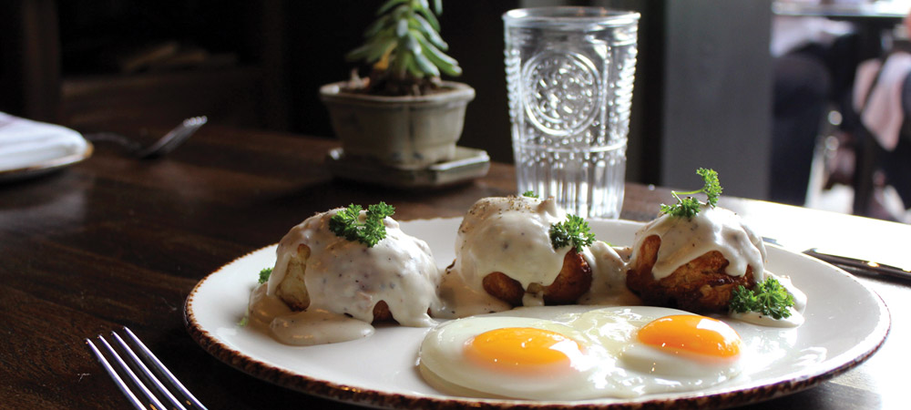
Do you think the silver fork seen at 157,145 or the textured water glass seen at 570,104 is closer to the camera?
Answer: textured water glass
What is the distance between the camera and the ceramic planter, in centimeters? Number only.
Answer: 83.3
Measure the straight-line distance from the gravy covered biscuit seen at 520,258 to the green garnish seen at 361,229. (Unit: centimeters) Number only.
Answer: 7.3
